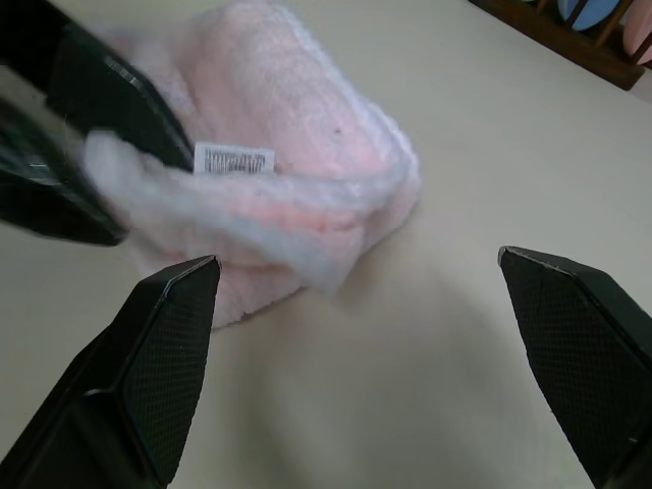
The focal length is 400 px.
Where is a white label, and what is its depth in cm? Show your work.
Position in the image: (234, 160)
Opposite edges: (195, 158), (274, 158)
Size in pixels = 274 - 195 = 79 px
Physical size ≈ 2.5 cm
Depth = focal length · physical size / size in pixels = 400 · 2.5 / 79 = 12.7 cm
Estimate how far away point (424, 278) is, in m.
0.169
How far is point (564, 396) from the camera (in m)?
0.075
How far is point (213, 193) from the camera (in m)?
0.109
